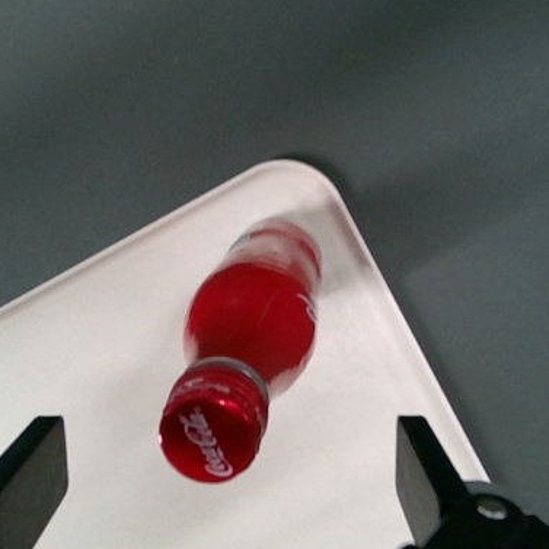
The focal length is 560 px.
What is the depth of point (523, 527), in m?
0.090
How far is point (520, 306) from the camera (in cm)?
31.1
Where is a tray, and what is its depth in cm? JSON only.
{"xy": [83, 350], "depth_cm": 34.2}
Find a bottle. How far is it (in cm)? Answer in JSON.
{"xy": [248, 340], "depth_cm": 18.8}
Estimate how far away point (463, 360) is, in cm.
32.0
